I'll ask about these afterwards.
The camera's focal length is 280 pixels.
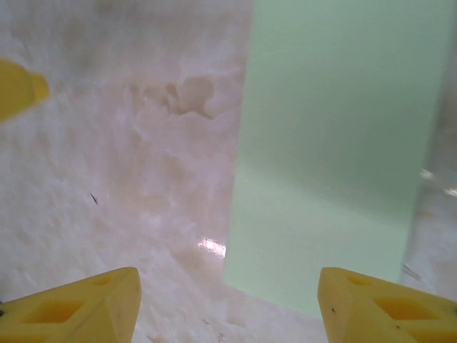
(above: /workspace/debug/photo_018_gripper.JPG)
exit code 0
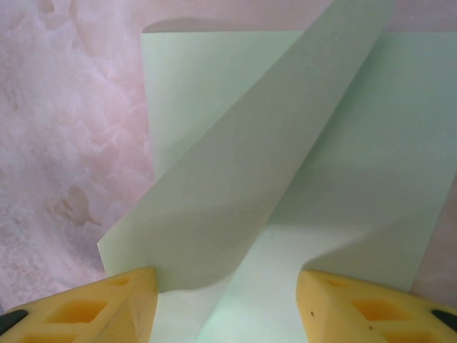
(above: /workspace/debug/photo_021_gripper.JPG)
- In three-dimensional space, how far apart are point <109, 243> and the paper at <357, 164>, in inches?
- 3.4 inches
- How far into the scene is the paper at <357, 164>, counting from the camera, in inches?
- That's 2.7 inches.
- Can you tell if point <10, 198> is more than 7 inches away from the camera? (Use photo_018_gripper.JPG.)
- Yes.
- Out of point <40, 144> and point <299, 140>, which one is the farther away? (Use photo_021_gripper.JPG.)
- point <40, 144>
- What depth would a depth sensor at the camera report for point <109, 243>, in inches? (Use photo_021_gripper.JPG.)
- Around 4.0 inches.
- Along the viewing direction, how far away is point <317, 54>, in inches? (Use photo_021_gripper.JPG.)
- That's 2.5 inches.
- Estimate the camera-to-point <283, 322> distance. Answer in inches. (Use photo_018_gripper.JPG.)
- Somewhere near 6.8 inches.
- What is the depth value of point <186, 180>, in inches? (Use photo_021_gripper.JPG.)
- It's 3.5 inches away.
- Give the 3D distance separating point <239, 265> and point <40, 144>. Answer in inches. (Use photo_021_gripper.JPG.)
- About 5.9 inches, straight-line.
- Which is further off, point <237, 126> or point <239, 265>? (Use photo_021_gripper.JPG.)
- Point <239, 265> sits farther back.
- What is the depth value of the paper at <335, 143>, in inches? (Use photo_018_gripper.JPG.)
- It's about 6.0 inches away.
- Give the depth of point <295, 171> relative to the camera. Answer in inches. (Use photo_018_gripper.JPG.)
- Looks like 6.4 inches.
